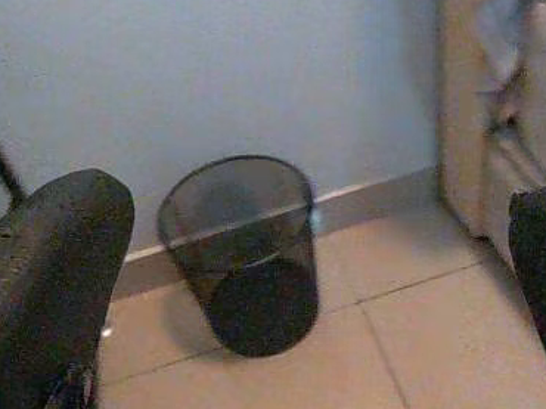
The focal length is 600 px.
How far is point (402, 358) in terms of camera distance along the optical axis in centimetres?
98.8

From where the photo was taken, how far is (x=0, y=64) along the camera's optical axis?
854 mm

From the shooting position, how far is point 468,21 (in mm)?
861

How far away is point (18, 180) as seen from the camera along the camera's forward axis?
90.6 cm

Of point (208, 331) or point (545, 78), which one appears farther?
point (208, 331)

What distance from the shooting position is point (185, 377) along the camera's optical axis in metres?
1.038

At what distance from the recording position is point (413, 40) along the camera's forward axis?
0.987 meters

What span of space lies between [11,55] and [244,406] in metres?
0.635

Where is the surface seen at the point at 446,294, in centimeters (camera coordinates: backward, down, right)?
(-105.4, 15.4, 29.7)

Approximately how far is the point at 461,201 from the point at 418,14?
35.8 centimetres

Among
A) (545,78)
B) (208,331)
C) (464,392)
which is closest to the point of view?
(545,78)

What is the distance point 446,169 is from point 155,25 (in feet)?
1.964

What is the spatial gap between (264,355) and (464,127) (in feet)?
1.648

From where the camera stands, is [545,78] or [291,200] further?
[291,200]

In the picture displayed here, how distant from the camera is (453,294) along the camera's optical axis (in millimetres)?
1051

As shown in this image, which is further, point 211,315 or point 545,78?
point 211,315

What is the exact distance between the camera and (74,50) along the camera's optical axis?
868 millimetres

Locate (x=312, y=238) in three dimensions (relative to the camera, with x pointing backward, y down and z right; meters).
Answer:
(-0.977, 0.054, 0.062)

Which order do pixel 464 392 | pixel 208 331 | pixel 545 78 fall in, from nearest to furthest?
pixel 545 78 < pixel 464 392 < pixel 208 331

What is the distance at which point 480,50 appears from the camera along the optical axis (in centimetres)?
85.1

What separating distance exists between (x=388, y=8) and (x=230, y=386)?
2.164 feet

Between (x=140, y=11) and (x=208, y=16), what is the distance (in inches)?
3.90

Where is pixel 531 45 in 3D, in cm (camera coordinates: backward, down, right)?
(-76.4, -20.4, 33.3)
